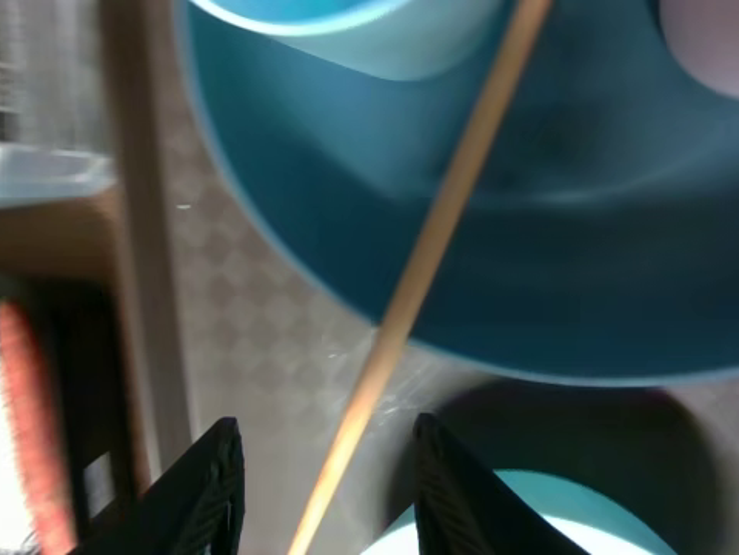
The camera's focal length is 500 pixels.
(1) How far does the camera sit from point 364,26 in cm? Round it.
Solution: 9 cm.
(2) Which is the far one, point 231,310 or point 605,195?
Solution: Point 231,310.
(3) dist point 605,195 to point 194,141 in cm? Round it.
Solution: 15 cm.
